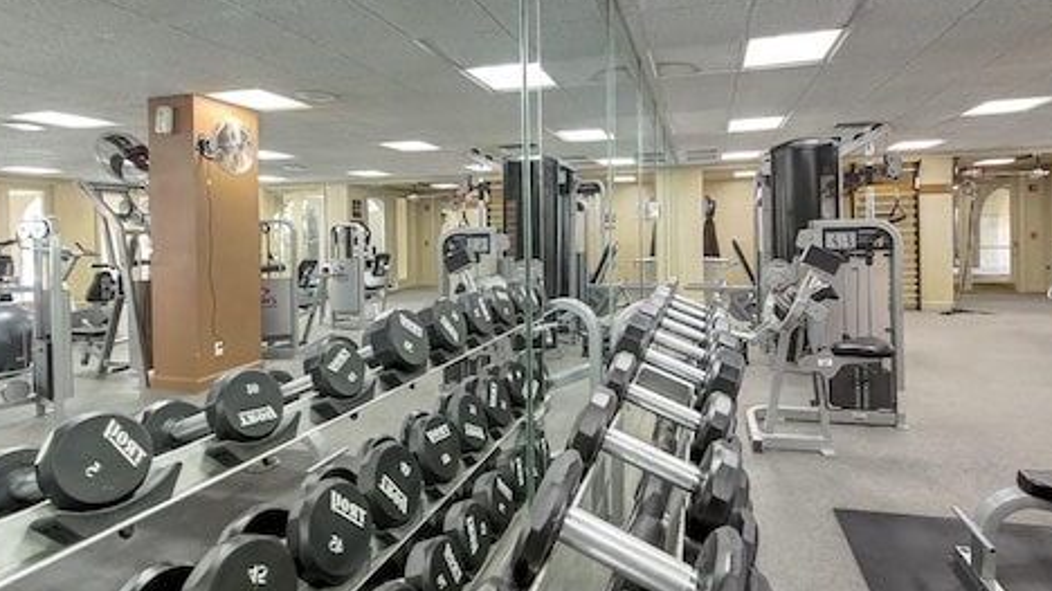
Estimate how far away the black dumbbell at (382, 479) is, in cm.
152.8
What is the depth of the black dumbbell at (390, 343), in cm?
180.6
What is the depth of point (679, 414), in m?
1.407
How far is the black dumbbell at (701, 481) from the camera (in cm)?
114.3
